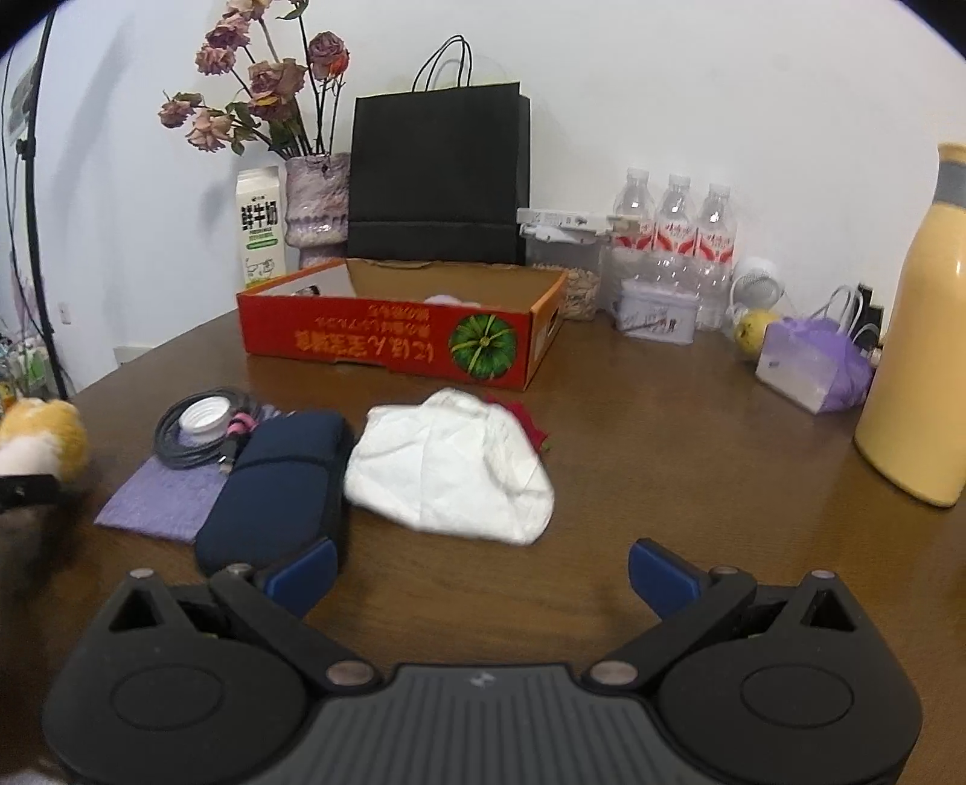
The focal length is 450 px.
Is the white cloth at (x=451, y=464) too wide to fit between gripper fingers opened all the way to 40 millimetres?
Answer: yep
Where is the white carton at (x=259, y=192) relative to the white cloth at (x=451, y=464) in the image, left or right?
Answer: left
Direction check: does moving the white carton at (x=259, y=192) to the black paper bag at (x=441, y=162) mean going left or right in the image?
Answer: right
